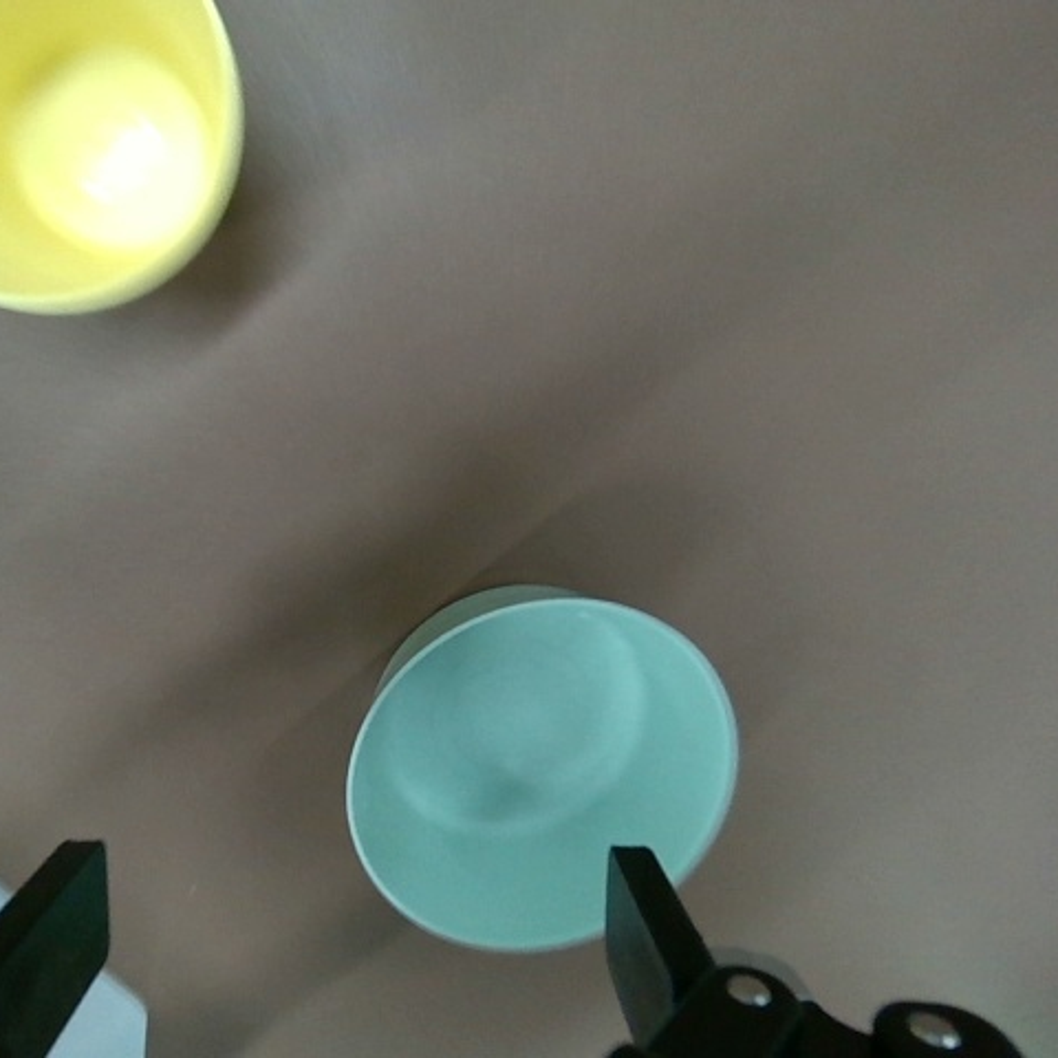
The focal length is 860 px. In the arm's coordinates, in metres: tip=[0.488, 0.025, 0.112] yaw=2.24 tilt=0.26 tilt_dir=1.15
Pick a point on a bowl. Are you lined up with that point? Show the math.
Bowl: at (541, 761)
Spot straight below the gripper: (337, 622)
Error right in the picture ≈ 0.068 m
Error up in the picture ≈ -0.056 m
Picture right, in the arm's axes = (cos(yaw), sin(yaw)) = (cos(2.24), sin(2.24)) = (-0.620, 0.784)
Picture up, in the arm's axes = (-sin(yaw), cos(yaw)) = (-0.784, -0.620)
Move = error right × picture right + error up × picture up = 0.068 × (-0.620, 0.784) + (-0.056) × (-0.784, -0.620) = (0.002, 0.088) m
New position = tip + move = (0.488, 0.025) + (0.002, 0.088) = (0.490, 0.113) m
Length of the move = √(0.002² + 0.088²) = 0.088 m
Lined up (within 0.02 m)? 0.088 ≥ 0.02, so no
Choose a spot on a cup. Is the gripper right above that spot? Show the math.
Cup: at (12, 144)
Spot straight below the gripper: (337, 622)
Error right in the picture ≈ -0.075 m
Error up in the picture ≈ 0.139 m
Picture right, in the arm's axes = (cos(yaw), sin(yaw)) = (cos(2.24), sin(2.24)) = (-0.620, 0.784)
Picture up, in the arm's axes = (-sin(yaw), cos(yaw)) = (-0.784, -0.620)
Move = error right × picture right + error up × picture up = -0.075 × (-0.620, 0.784) + 0.139 × (-0.784, -0.620) = (-0.062, -0.145) m
New position = tip + move = (0.488, 0.025) + (-0.062, -0.145) = (0.426, -0.120) m
Length of the move = √((-0.062)² + (-0.145)²) = 0.158 m
Lined up (within 0.02 m)? 0.158 ≥ 0.02, so no
